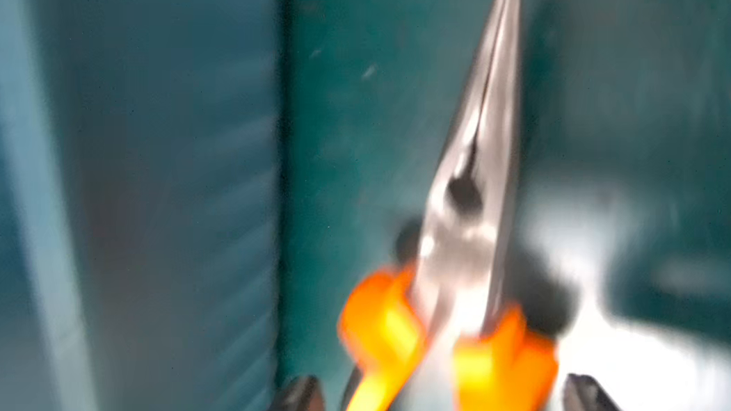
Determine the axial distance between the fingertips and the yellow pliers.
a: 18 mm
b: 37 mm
a: 18 mm
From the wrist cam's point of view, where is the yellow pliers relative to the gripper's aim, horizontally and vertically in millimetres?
2 mm left, 9 mm up.
